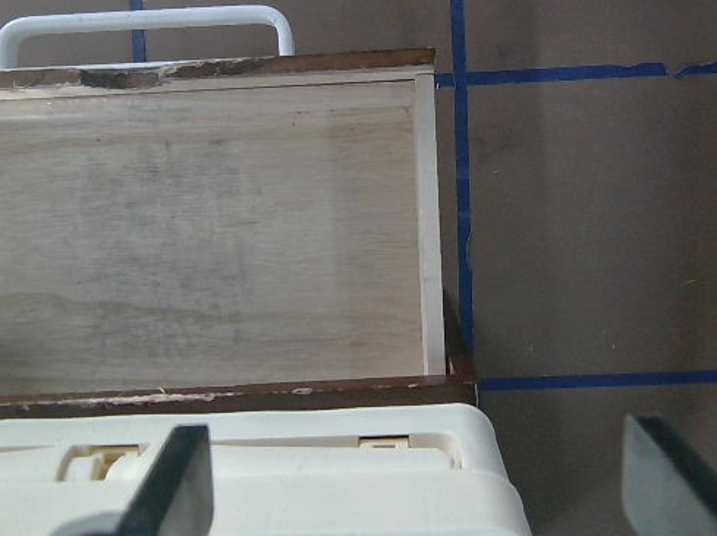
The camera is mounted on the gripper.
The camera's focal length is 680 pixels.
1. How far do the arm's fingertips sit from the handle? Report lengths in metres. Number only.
0.327
